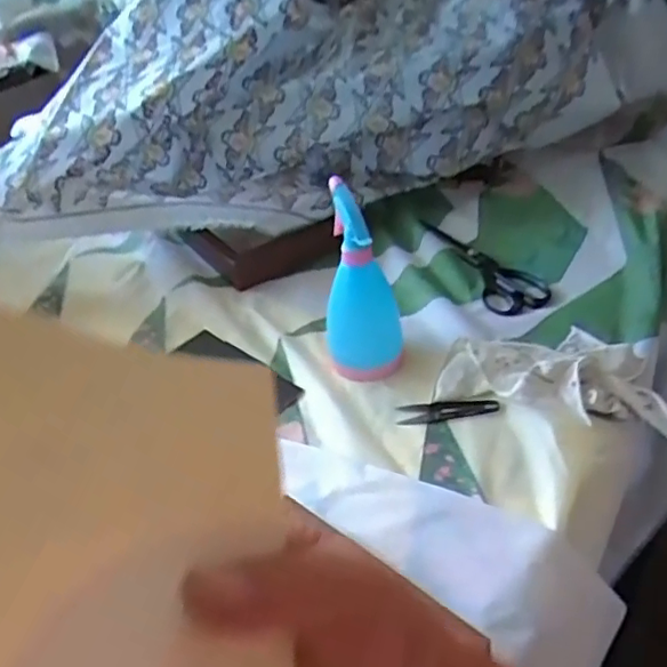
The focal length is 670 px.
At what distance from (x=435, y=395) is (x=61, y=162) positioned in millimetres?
596

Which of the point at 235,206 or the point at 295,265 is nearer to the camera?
the point at 235,206

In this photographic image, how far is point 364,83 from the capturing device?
34.57 inches

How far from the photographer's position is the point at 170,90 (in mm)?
896

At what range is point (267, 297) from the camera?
84.8 cm

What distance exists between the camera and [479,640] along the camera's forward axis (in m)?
0.451

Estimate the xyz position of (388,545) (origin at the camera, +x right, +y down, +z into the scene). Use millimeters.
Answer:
(46, 177, 560)

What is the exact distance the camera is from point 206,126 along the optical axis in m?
0.959

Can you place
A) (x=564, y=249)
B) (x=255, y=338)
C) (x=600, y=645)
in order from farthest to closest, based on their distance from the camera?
(x=564, y=249)
(x=255, y=338)
(x=600, y=645)

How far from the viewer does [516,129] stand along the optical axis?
0.993 m

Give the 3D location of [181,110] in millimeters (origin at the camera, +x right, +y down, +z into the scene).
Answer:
(-209, -307, 923)

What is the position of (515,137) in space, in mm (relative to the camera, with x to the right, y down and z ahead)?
(276, -297, 1018)

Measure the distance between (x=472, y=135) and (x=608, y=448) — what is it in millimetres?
507

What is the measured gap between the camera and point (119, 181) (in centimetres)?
96.7

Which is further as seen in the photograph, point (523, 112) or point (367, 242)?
point (523, 112)

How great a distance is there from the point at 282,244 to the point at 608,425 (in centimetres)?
46.6

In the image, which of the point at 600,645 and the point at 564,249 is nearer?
the point at 600,645

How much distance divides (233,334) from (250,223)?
6.18 inches

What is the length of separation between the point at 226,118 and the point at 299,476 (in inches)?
21.65

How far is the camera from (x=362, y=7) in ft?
3.087

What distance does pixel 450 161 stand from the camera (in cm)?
94.9

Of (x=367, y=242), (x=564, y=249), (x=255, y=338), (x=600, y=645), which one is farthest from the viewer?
(x=564, y=249)

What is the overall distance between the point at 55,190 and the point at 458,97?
0.549 m
